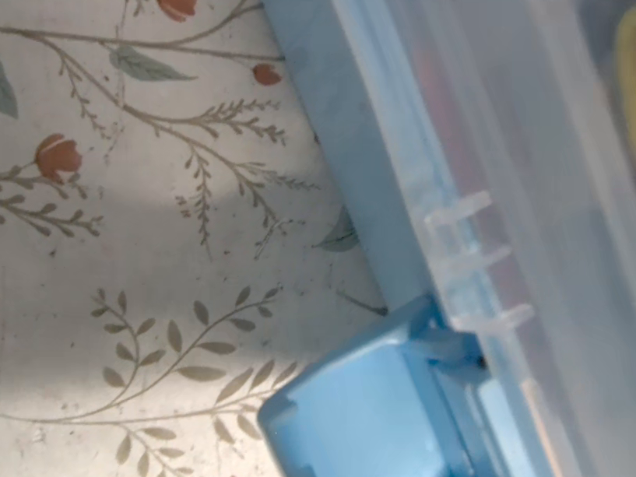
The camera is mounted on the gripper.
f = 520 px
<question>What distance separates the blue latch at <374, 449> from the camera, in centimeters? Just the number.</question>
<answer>11.2</answer>
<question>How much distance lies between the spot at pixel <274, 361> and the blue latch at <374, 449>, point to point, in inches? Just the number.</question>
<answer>2.1</answer>
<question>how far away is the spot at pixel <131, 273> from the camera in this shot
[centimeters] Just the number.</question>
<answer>14.8</answer>
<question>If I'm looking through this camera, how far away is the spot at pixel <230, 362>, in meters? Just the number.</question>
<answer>0.155</answer>
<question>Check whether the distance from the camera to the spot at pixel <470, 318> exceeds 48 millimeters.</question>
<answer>Yes</answer>
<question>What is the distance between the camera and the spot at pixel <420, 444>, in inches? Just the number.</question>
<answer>4.6</answer>
